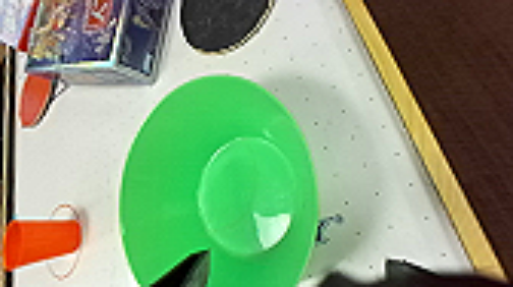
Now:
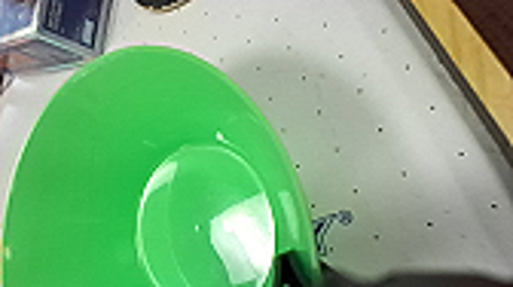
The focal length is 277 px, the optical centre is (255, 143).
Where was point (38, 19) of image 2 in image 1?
[115, 56]
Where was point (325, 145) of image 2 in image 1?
[328, 170]
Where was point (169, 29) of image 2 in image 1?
[215, 69]
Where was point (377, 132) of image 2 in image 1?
[362, 166]
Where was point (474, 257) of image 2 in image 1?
[414, 248]
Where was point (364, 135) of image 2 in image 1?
[354, 167]
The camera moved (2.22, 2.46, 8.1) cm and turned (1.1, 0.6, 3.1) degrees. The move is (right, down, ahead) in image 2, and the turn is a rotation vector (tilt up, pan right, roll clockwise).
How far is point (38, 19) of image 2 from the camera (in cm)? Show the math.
Match in image 1: (115, 56)
Lens distortion: small
Without the rotation = (115, 56) rotated by (-1.1, -0.6, -3.1) degrees = (108, 69)
Disparity in x = 108 − 38 = 70 px
Pixels from centre = 108 − 255 = -147 px
Depth = (focal length × move right − pixels from centre × move ahead) ÷ disparity = (277 × 2.22 − (-147) × 8.1) ÷ 70 = (614.94 − (-1190.7)) ÷ 70 = 1805.64 ÷ 70 = 25.8 cm
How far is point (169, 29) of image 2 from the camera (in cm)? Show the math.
Match in image 1: (215, 69)
Lens distortion: small
Without the rotation = (215, 69) rotated by (-1.1, -0.6, -3.1) degrees = (208, 77)
Disparity in y = 77 − 29 = 48 px
Pixels from centre = 77 − 143 = -66 px
Depth = (focal length × move down − pixels from centre × move ahead) ÷ disparity = (277 × 2.46 − (-66) × 8.1) ÷ 48 = (681.42 − (-534.6)) ÷ 48 = 1216.02 ÷ 48 = 25.3 cm
